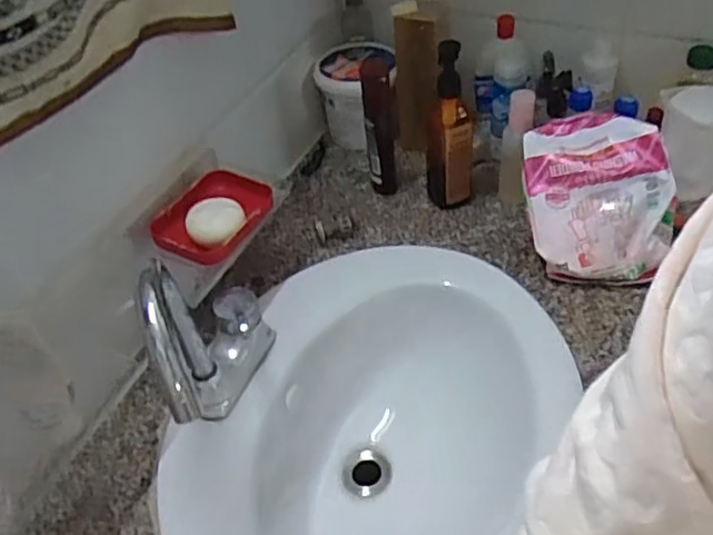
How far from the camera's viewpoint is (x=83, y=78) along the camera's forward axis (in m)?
0.65

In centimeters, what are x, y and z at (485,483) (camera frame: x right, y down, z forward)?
(16.4, 27.3, 86.1)

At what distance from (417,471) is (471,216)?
36.8cm

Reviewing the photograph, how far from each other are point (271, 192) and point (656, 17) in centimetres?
59.6

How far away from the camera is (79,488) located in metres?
0.72

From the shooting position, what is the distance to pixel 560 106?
0.91 metres

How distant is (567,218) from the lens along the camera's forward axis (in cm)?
82.9

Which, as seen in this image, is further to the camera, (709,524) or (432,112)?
(432,112)

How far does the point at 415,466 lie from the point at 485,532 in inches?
4.50

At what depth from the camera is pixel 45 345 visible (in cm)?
56.9

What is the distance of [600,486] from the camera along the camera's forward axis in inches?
11.03

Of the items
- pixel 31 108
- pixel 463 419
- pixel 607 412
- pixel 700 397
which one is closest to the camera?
pixel 700 397

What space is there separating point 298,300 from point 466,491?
31.9cm

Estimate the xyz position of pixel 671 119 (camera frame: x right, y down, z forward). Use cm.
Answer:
(42.1, -19.8, 88.5)

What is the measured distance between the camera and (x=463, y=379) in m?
0.89

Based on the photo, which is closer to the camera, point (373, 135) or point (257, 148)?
point (373, 135)

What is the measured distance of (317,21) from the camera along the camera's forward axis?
1123mm

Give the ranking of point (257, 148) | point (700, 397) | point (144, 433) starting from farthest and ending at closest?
point (257, 148) > point (144, 433) > point (700, 397)

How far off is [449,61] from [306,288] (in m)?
0.35

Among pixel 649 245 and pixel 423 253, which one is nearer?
pixel 649 245

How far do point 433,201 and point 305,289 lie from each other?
26.0 cm

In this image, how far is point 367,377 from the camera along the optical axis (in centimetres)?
86.1

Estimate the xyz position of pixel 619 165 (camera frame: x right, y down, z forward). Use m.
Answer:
(0.317, -0.124, 0.804)
